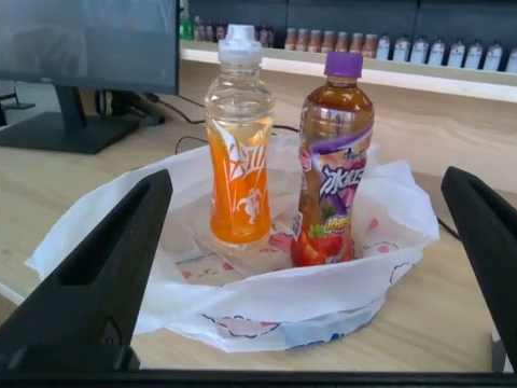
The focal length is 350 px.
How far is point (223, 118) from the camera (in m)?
0.322
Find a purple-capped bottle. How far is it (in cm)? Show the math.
Pixel: (334, 162)
Edges: (300, 157), (366, 163)
Size in pixels = sqrt((366 - 300)^2 + (163 - 157)^2) = 66 px
Physical size: about 5.9 cm
Distance from the camera = focal length * physical size / size in pixels = 350 * 5.9 / 66 = 31.3 cm
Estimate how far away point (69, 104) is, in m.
0.694
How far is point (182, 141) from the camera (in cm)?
70.3
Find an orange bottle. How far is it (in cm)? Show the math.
Pixel: (239, 151)
Edges: (208, 139), (269, 139)
Size in pixels = 269 - 208 = 61 px
Physical size: about 5.9 cm
Distance from the camera = focal length * physical size / size in pixels = 350 * 5.9 / 61 = 33.9 cm
